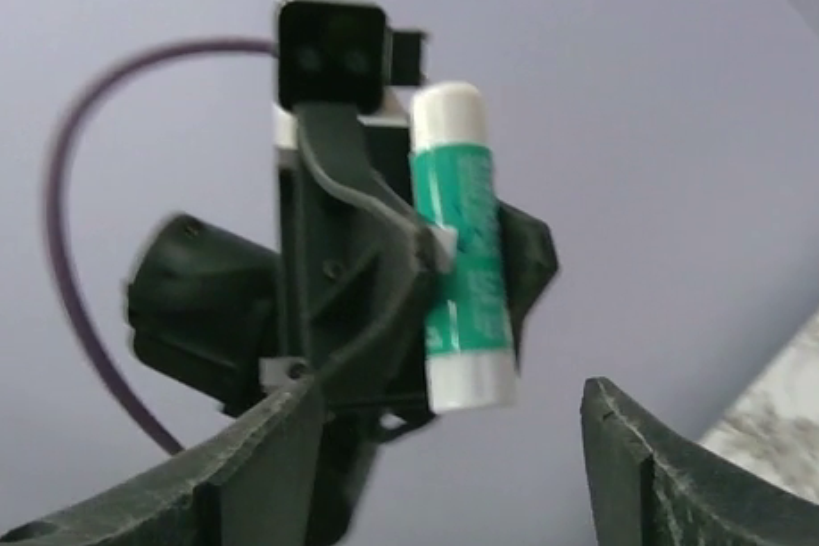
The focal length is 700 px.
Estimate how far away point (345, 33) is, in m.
0.259
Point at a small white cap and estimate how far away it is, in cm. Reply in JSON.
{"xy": [448, 111], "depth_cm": 15.9}
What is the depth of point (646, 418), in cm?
11.7
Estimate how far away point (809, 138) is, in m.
0.803
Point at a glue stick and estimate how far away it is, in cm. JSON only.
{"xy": [468, 343], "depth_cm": 14.5}
